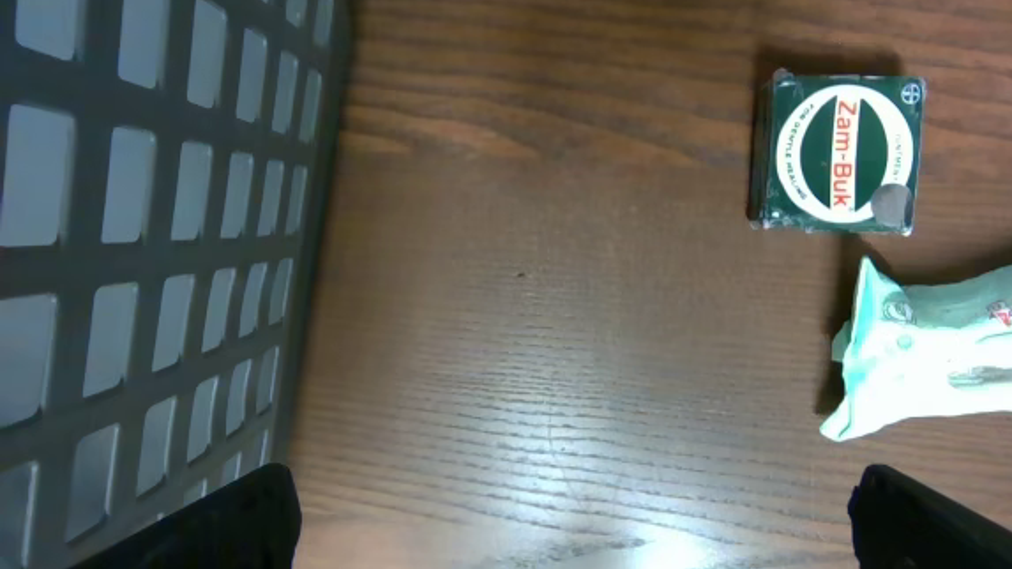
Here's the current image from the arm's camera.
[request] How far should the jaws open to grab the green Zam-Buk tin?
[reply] 6 cm
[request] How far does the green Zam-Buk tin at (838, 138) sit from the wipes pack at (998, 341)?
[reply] 10 cm
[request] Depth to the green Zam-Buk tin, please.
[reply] 23 cm
